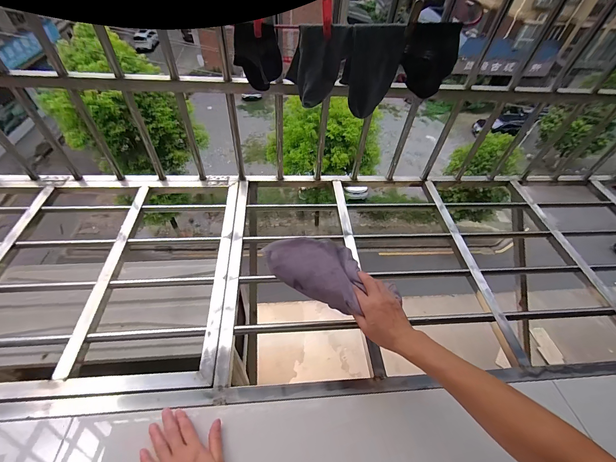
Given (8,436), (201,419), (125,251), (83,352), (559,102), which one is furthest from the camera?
(8,436)

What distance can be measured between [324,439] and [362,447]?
61mm

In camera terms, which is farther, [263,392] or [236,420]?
[263,392]

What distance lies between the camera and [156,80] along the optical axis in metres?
0.606

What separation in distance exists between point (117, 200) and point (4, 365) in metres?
0.466

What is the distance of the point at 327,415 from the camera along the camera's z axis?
472 millimetres

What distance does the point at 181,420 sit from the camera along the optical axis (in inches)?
16.57

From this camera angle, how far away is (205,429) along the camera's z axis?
412 millimetres

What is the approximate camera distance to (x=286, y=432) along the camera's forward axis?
0.451 metres

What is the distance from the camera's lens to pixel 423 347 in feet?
1.273

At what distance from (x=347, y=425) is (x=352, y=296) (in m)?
0.212

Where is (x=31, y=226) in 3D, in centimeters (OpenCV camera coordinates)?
(-66.7, -1.1, 68.7)

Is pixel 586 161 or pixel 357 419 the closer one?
pixel 357 419

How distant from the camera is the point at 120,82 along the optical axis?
601mm

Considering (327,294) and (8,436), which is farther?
(8,436)

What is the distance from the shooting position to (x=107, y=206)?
81.9 centimetres

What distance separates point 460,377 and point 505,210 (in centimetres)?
76.0

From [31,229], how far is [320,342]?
1.344 metres

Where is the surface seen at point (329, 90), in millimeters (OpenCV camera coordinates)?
(39, -260, 524)

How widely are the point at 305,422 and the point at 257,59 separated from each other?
63.8 centimetres

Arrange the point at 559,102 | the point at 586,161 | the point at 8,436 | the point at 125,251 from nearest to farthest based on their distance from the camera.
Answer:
the point at 125,251, the point at 559,102, the point at 586,161, the point at 8,436

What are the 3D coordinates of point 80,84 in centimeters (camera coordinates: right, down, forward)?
(-49.1, -31.7, 61.4)

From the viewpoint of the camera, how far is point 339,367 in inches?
61.16
